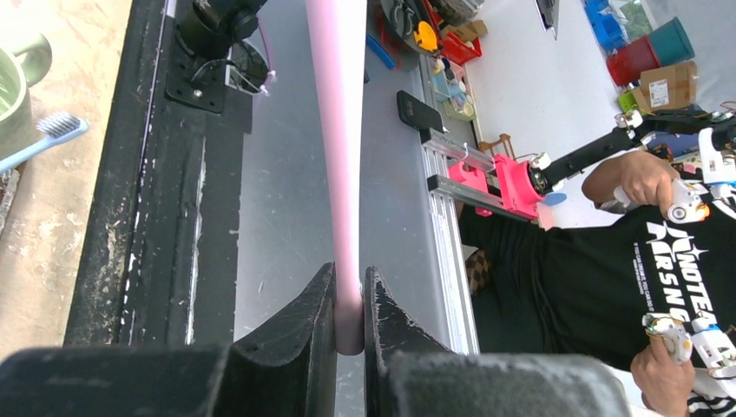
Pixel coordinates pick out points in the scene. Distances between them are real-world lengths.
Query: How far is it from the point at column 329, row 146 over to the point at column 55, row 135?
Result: Just about 24.6 centimeters.
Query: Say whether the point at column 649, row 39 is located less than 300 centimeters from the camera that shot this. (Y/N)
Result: Y.
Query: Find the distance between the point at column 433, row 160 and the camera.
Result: That's 81.6 centimeters.
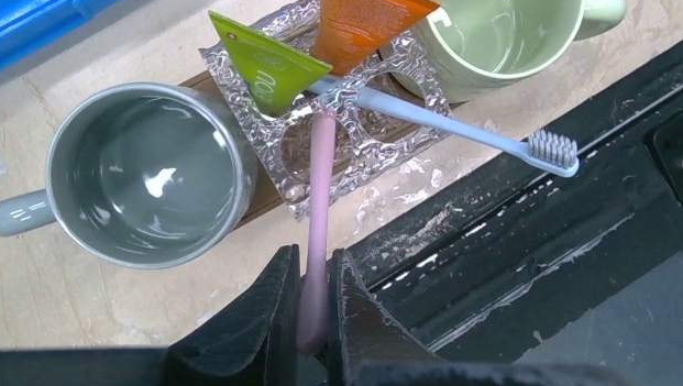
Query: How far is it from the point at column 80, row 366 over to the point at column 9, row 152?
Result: Just about 35.6 centimeters.
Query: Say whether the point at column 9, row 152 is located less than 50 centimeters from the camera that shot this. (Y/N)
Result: Y.
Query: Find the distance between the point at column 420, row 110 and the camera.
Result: That's 24.0 centimeters.
